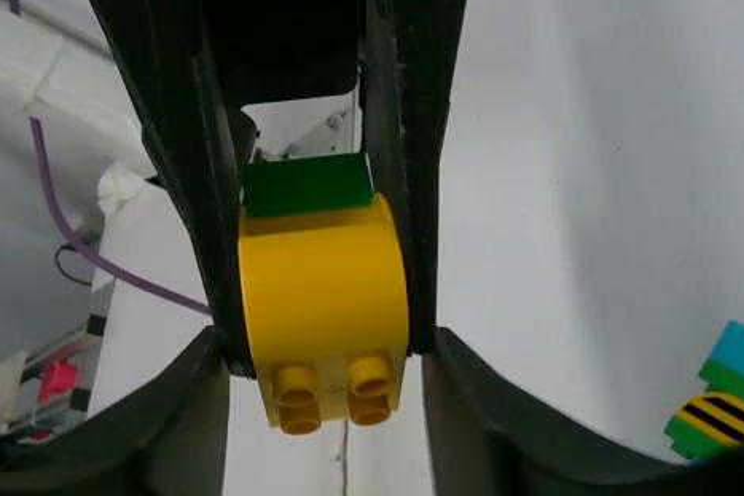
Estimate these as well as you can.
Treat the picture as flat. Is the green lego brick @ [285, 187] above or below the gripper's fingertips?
In the picture, the green lego brick @ [285, 187] is above the gripper's fingertips.
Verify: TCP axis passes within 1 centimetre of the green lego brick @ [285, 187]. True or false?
False.
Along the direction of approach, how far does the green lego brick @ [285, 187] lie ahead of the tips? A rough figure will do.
Around 3 centimetres to go.
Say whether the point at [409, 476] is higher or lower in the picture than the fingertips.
The point at [409, 476] is lower in the picture.
